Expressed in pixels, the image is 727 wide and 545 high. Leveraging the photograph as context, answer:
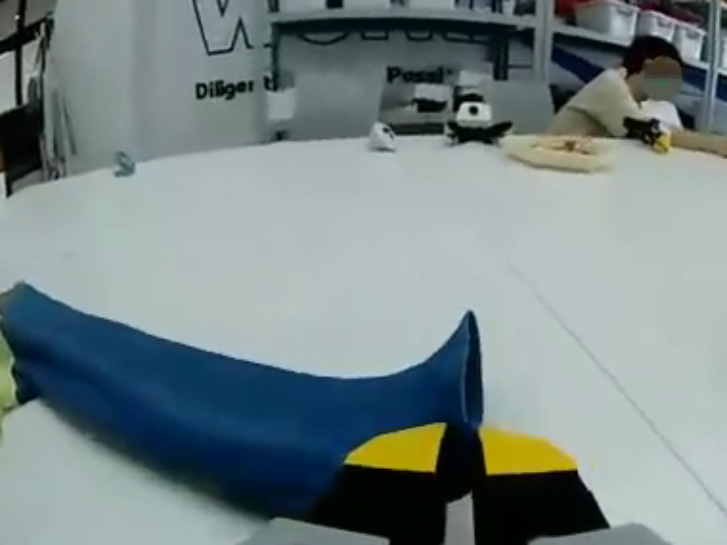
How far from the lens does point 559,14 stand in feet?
7.271

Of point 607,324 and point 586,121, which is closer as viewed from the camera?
point 607,324

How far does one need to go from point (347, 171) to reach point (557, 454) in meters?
0.616

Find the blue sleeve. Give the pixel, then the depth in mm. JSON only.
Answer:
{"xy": [222, 396], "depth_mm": 184}

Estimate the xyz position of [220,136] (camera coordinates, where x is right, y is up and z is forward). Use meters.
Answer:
(-1.005, 0.888, 2.533)

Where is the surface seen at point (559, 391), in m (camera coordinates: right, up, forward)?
(0.099, -0.064, 0.187)

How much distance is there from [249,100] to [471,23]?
154.7 cm

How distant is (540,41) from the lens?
177.2cm

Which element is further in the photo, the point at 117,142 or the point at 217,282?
the point at 117,142

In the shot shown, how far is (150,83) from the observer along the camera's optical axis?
229.1 cm

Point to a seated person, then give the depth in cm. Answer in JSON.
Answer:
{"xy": [624, 100], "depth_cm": 107.9}

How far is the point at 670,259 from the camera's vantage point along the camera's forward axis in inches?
11.83

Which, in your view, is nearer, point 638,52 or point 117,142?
point 638,52

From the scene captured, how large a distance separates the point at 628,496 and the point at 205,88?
286.5 cm

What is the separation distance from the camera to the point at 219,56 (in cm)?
228.7

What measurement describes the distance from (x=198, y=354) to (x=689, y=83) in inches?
150.32

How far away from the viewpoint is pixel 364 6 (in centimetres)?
175.9

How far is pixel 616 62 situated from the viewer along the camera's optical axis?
236.2 cm

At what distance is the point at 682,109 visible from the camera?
2376 mm
